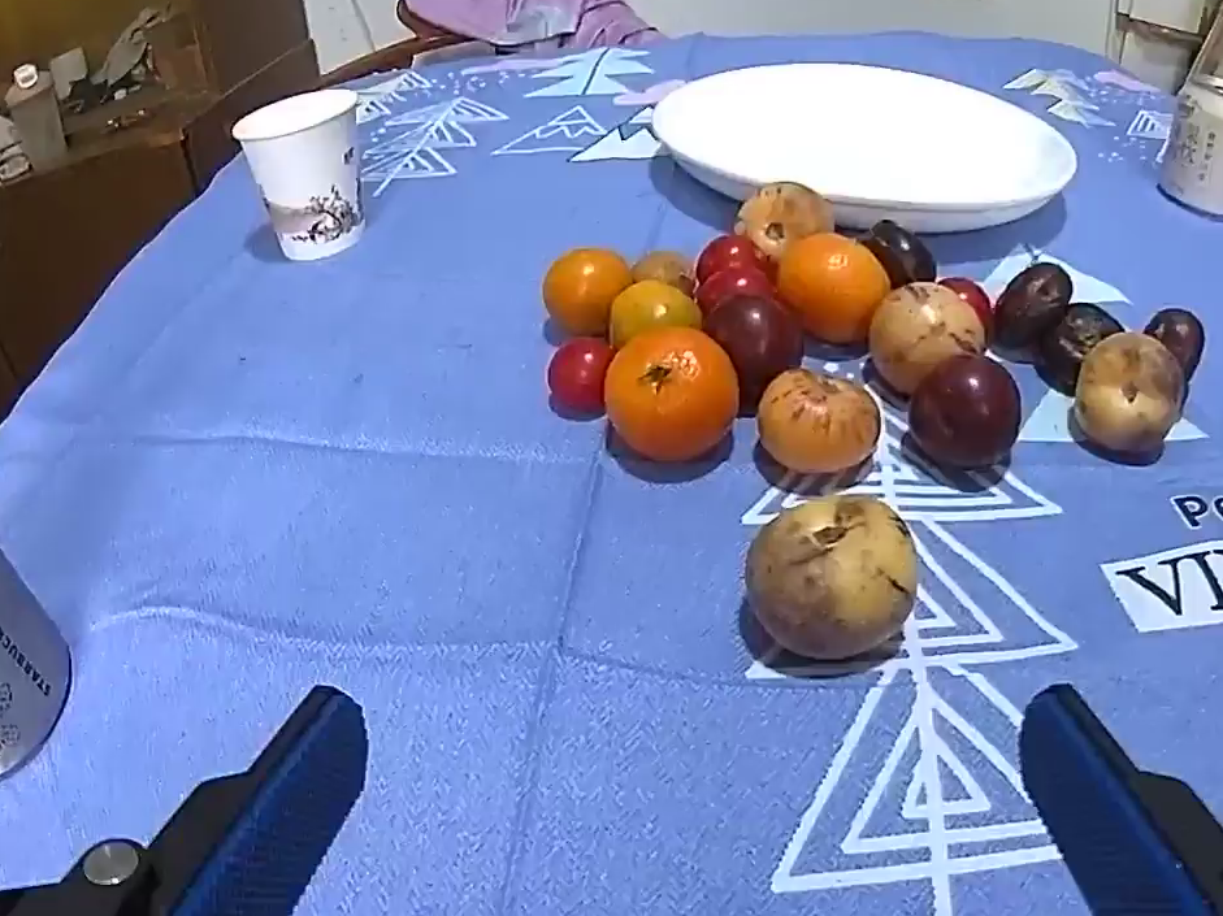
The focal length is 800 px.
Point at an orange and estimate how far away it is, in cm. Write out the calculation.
Position in the image: (671, 387)
Edges: (605, 394), (738, 394)
Size in pixels = 738 − 605 = 133 px
Real size ≈ 4.4 cm
Distance from the camera = focal length × real size / size in pixels = 800 × 4.4 / 133 = 26.5 cm
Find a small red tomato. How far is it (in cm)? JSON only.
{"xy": [576, 370], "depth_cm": 29.0}
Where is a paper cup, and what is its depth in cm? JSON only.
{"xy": [295, 140], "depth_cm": 35.8}
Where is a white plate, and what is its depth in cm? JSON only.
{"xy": [923, 153], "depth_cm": 47.8}
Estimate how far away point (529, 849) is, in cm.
17.7
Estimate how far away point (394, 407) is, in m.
0.306
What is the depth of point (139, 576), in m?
0.238
